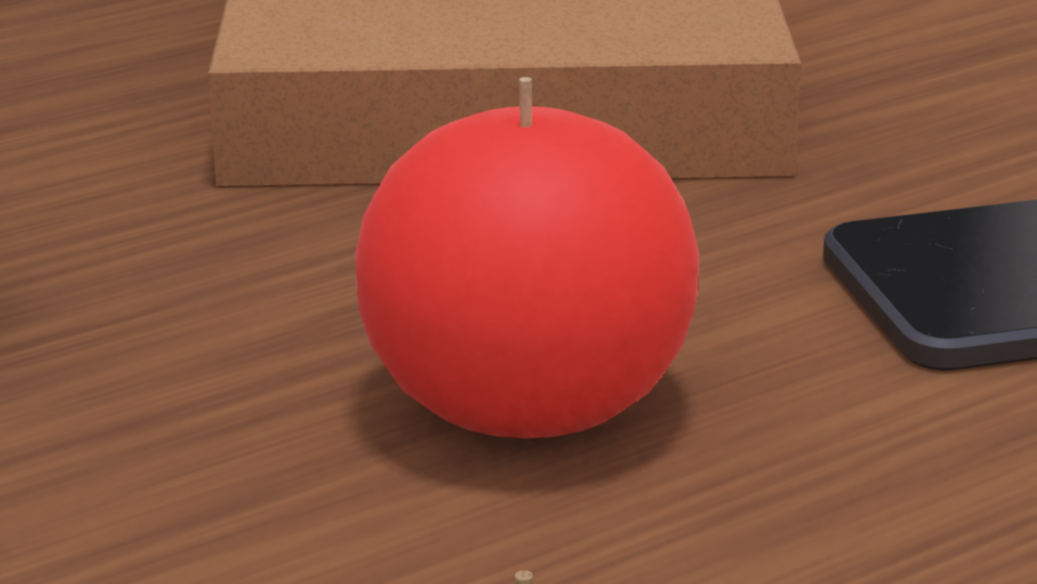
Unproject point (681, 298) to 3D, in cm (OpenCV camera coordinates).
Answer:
(3.4, 0.1, 49.3)

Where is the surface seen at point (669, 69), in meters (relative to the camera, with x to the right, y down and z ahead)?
(0.039, -0.058, 0.622)

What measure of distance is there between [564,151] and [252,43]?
17.5 centimetres

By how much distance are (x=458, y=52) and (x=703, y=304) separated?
0.350 ft

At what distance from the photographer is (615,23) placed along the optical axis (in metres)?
0.648

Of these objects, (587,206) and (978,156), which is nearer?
(587,206)

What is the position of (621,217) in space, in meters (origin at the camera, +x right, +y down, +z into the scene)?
(0.021, -0.015, 0.481)

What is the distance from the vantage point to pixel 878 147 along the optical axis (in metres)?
0.656

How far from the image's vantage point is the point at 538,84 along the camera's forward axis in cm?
62.3

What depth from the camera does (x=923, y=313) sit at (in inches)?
21.56

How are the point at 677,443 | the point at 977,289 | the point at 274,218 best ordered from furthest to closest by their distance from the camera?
the point at 274,218 > the point at 977,289 > the point at 677,443

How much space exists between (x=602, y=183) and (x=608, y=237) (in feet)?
0.040

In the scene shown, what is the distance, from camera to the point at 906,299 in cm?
55.4

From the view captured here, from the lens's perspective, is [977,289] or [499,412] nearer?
[499,412]

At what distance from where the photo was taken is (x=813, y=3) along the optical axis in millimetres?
761

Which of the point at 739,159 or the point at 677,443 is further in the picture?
the point at 739,159

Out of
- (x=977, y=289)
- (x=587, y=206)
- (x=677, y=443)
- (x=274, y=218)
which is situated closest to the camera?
(x=587, y=206)

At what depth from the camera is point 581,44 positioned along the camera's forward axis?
63.4 cm

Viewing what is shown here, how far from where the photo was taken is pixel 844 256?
0.577m

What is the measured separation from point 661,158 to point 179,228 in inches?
5.07

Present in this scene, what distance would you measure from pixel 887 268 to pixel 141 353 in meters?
0.178

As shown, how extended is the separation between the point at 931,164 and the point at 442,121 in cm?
13.4

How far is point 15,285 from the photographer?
1.914 ft
